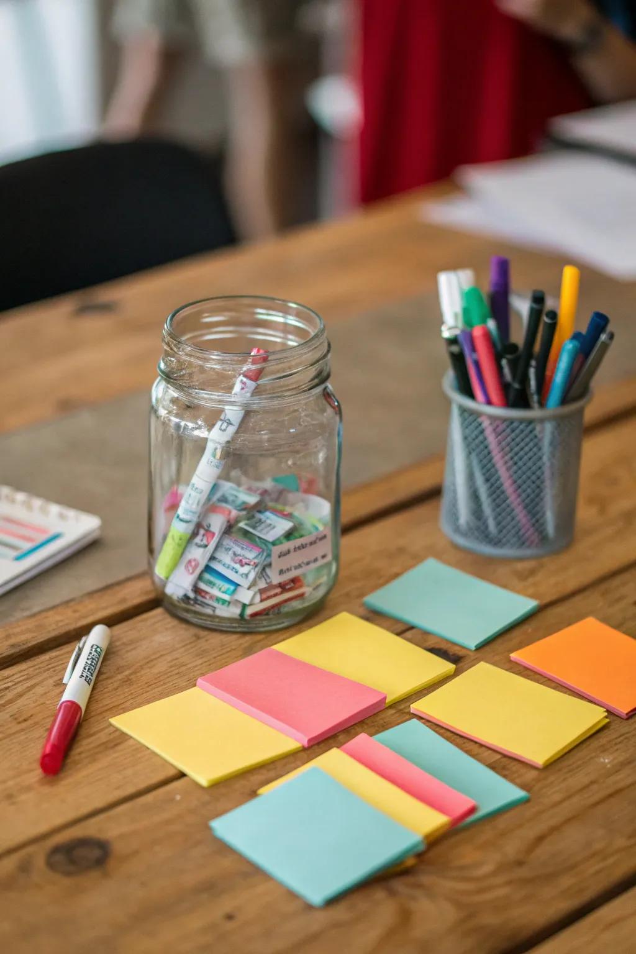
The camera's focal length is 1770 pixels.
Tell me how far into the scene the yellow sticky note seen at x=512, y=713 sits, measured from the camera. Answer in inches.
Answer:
33.9
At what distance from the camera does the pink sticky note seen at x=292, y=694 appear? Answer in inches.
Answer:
34.3
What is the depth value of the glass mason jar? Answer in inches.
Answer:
37.2
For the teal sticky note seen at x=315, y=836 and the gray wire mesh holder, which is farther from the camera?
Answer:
gray wire mesh holder
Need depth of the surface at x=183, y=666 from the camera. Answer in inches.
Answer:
35.4
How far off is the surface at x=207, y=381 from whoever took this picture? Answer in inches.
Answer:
36.5
